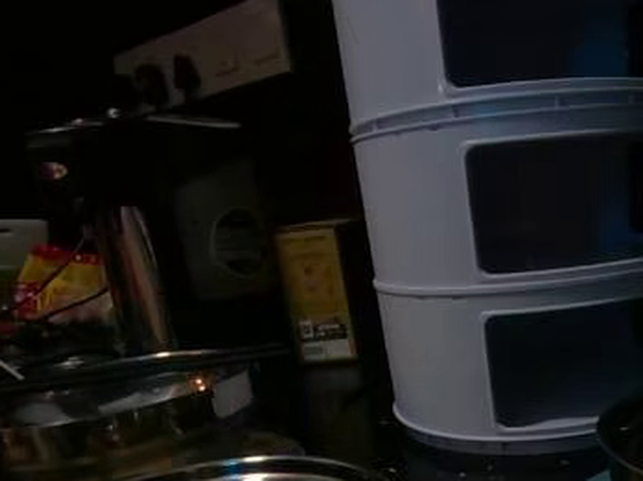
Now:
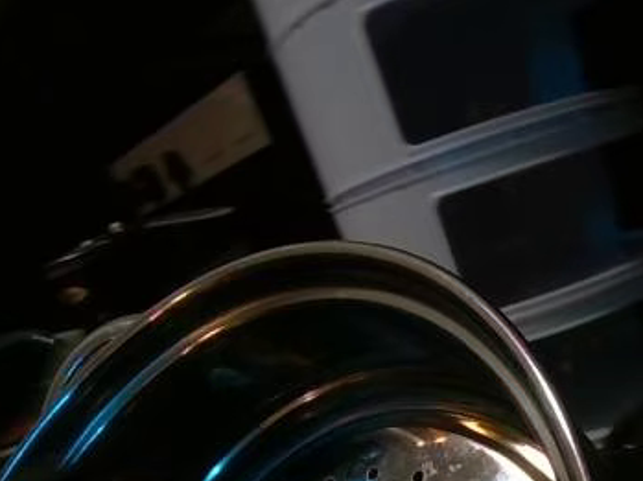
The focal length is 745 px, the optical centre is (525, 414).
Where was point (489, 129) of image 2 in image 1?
[535, 90]
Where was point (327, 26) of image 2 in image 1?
out of view
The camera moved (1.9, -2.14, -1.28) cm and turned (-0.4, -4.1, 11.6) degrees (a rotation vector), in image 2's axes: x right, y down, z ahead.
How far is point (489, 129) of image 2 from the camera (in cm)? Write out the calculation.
Same point in image 1: (535, 90)
Lens distortion: small
Corrected for the turn = (535, 90) rotated by (0.4, 4.1, -11.6) degrees = (522, 83)
Disparity in y = 83 - 129 = -46 px
Pixels from centre = 83 - 414 = -331 px
Depth = (focal length × move down - pixels from centre × move ahead) / disparity = (745 × (-2.14) - (-331) × (-1.28)) / (-46) = (-1594.3 - 423.68) / (-46) = -2017.98 / (-46) = 43.9 cm
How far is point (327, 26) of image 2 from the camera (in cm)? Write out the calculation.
Same point in image 1: out of view, so can't triangulate
Depth by eye ≈ 43.4 cm
